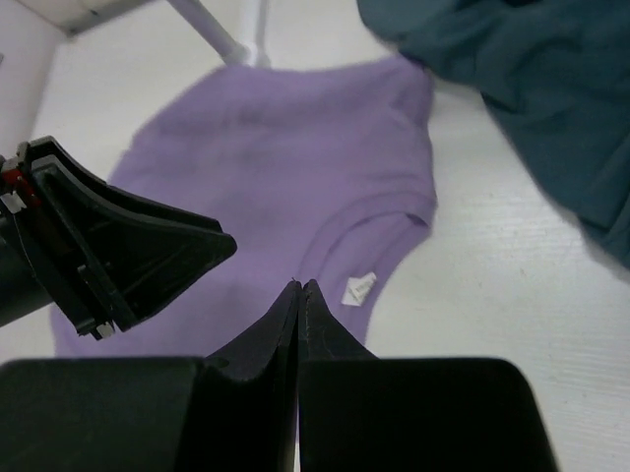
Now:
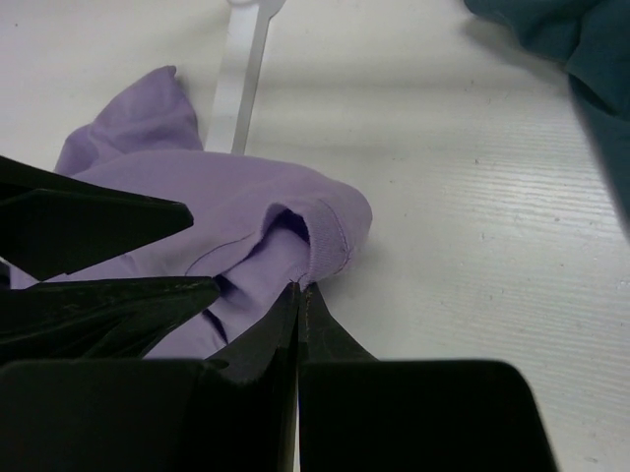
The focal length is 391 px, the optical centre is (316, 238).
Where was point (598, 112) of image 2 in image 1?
[505, 114]
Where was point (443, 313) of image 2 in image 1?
[419, 287]
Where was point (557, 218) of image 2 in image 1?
[493, 196]
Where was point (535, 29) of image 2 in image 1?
[448, 65]
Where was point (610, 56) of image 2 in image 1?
[500, 74]
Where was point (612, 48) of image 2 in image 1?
[499, 69]
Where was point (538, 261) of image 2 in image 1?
[485, 231]
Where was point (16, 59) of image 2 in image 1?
hidden
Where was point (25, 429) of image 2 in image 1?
on the gripper
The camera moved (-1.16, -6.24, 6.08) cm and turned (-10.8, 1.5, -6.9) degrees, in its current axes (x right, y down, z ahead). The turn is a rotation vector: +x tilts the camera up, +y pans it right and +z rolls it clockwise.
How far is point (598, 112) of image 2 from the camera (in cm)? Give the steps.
Same point in image 1: (505, 114)
Lens distortion: small
With the camera's turn undone = (505, 114) rotated by (10.8, -1.5, 6.9) degrees = (525, 55)
Disparity in x = 525 − 598 = -73 px
Pixels from centre = 525 − 316 = 209 px
Depth = (focal length × move right − pixels from centre × move ahead) / disparity = (391 × (-1.16) − 209 × 6.08) / (-73) = (-453.56 − 1270.72) / (-73) = -1724.28 / (-73) = 23.6 cm
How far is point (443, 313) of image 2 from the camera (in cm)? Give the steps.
Same point in image 1: (419, 287)
Lens distortion: small
With the camera's turn undone = (419, 287) rotated by (10.8, -1.5, 6.9) degrees = (405, 224)
Disparity in y = 224 − 313 = -89 px
Pixels from centre = 224 − 238 = -14 px
Depth = (focal length × move down − pixels from centre × move ahead) / disparity = (391 × (-6.24) − (-14) × 6.08) / (-89) = (-2439.84 − (-85.12)) / (-89) = -2354.72 / (-89) = 26.5 cm
